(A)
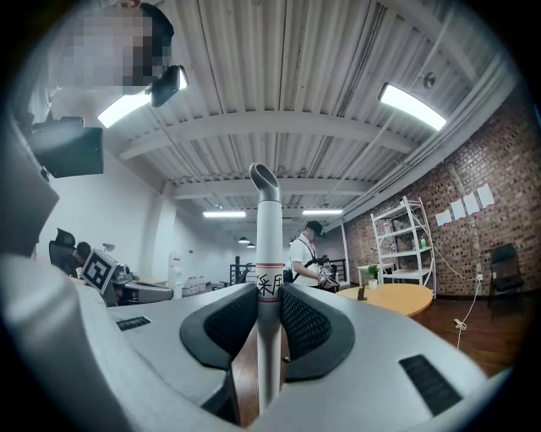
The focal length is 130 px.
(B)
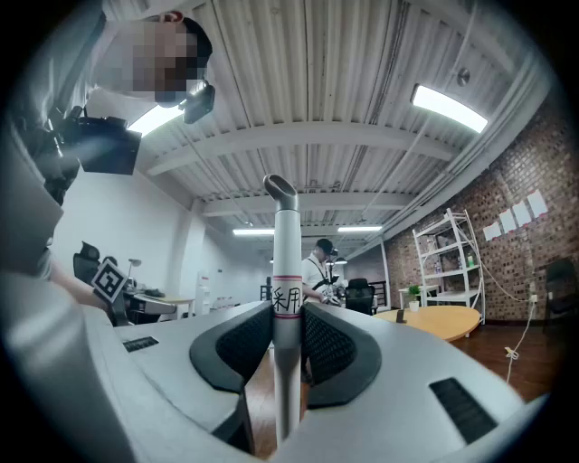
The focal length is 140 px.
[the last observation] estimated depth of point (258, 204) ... 3.47 meters
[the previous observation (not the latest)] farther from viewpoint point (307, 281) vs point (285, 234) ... Point (285, 234)
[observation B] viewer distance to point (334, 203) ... 3.25 meters
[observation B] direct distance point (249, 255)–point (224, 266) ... 1.66 meters
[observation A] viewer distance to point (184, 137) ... 1.66 meters
